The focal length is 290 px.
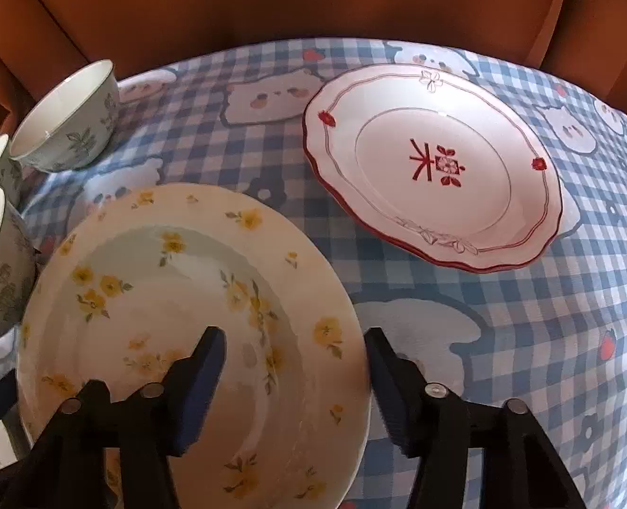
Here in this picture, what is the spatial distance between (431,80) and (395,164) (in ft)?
0.301

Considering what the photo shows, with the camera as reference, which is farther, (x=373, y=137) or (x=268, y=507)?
(x=373, y=137)

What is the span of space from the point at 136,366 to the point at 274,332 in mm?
82

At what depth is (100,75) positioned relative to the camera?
0.582 ft

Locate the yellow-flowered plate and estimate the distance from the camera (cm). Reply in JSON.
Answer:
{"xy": [182, 314], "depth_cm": 13.8}

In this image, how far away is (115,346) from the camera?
0.131 m

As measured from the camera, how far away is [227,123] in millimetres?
212

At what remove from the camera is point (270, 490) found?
8.7cm

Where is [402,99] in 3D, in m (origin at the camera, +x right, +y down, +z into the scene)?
(0.070, -0.119, 0.195)

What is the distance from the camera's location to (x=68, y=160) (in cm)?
16.7

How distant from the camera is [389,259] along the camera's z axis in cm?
15.8

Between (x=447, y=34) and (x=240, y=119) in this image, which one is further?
(x=447, y=34)

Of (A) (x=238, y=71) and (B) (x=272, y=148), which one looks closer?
(B) (x=272, y=148)

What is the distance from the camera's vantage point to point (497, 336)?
0.136m

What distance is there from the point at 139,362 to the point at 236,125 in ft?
0.605

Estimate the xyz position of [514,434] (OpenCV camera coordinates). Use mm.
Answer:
(55, 47, 53)

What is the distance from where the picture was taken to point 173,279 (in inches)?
5.61

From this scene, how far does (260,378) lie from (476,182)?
0.177 m
